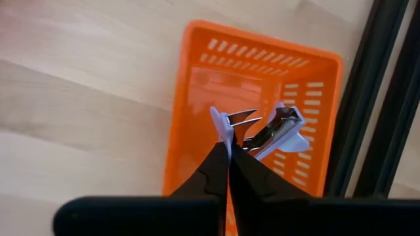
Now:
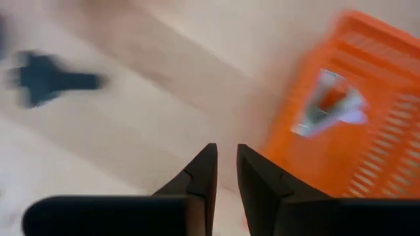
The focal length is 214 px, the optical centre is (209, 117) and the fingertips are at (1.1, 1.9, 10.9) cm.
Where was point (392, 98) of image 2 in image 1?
[282, 88]
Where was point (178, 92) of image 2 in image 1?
[59, 136]
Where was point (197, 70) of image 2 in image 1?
[75, 108]
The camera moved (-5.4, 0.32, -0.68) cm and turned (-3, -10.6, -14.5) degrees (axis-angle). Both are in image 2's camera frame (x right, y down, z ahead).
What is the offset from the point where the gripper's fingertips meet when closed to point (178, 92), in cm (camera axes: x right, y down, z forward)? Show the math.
Match in image 1: (59, 136)
Lens distortion: small
Without the rotation = (59, 136) rotated by (3, 10.6, 14.5) degrees = (113, 94)
Parallax in x = 113 - 178 = -65 px
Pixels from centre = 113 - 209 = -96 px
Depth = (focal length * move right - pixels from centre * move ahead) / parallax = (214 * (-5.4) - (-96) * (-0.68)) / (-65) = (-1155.6 - 65.28) / (-65) = -1220.88 / (-65) = 18.8 cm
Right of the camera = (x - centre x) * depth / focal length = (178 - 209) * 18.8 / 214 = -2.7 cm
Down from the camera = (y - centre y) * depth / focal length = (92 - 117) * 18.8 / 214 = -2.2 cm
From the fingertips = (right, down, depth) - fingertips = (-2.7, -2.2, 18.8) - (1.1, 1.9, 10.9) = (-3.8, -4.1, 7.9) cm
Between the fingers? no
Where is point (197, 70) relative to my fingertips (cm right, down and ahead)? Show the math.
Match in image 1: (75, 108)
Lens distortion: small
Without the rotation = (75, 108) rotated by (3, 10.6, 14.5) degrees = (131, 72)
Parallax in x = 131 - 197 = -66 px
Pixels from centre = 131 - 209 = -78 px
Depth = (focal length * move right - pixels from centre * move ahead) / parallax = (214 * (-5.4) - (-78) * (-0.68)) / (-66) = (-1155.6 - 53.04) / (-66) = -1208.64 / (-66) = 18.3 cm
Right of the camera = (x - centre x) * depth / focal length = (197 - 209) * 18.3 / 214 = -1.0 cm
Down from the camera = (y - centre y) * depth / focal length = (70 - 117) * 18.3 / 214 = -4.0 cm
From the fingertips = (right, down, depth) - fingertips = (-1.0, -4.0, 18.3) - (1.1, 1.9, 10.9) = (-2.1, -5.9, 7.4) cm
Between the fingers? no
